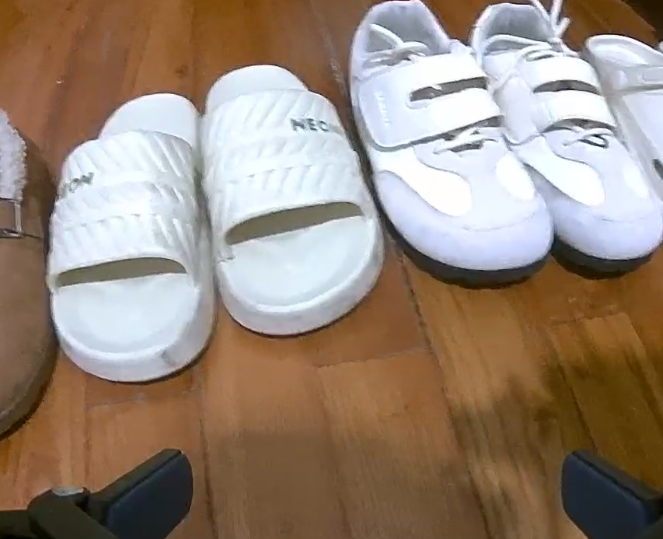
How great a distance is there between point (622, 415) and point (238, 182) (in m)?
0.270

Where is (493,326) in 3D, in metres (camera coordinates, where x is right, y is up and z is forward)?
(0.100, -0.034, 0.352)

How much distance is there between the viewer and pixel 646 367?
0.331m

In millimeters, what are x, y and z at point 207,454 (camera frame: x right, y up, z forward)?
(-69, -99, 302)

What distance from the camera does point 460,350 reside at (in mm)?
342

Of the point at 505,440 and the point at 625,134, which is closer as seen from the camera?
the point at 505,440

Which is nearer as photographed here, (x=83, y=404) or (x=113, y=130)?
(x=83, y=404)

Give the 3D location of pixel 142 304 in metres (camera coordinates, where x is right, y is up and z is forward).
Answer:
(-0.111, -0.018, 0.329)

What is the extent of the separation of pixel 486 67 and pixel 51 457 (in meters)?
0.406

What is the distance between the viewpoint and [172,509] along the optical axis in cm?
12.3

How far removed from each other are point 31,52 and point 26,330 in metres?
0.430

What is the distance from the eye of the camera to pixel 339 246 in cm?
35.5

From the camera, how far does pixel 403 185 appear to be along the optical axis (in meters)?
0.378

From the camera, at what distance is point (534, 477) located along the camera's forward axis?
29.0 centimetres

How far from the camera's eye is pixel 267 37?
562 mm

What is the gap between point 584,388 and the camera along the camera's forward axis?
0.324 metres

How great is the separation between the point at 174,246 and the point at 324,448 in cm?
14.2

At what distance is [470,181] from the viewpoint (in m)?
0.361

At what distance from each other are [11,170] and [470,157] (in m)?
0.304

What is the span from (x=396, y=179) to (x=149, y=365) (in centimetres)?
19.5

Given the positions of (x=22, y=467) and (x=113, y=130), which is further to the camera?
(x=113, y=130)
